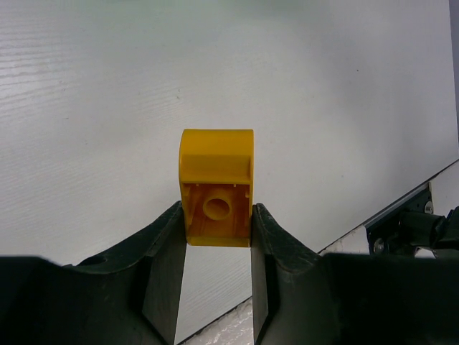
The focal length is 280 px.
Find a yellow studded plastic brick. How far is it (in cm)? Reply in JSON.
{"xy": [216, 159], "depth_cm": 11.7}
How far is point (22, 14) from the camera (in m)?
0.226
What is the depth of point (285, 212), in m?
0.379
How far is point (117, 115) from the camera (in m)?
0.268
